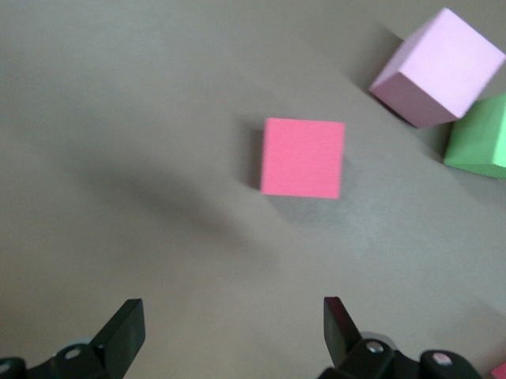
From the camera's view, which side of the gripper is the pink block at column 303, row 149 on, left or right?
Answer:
Right.
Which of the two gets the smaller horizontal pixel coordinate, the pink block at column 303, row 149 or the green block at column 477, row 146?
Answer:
The pink block.
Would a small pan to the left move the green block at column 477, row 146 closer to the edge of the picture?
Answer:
Yes.
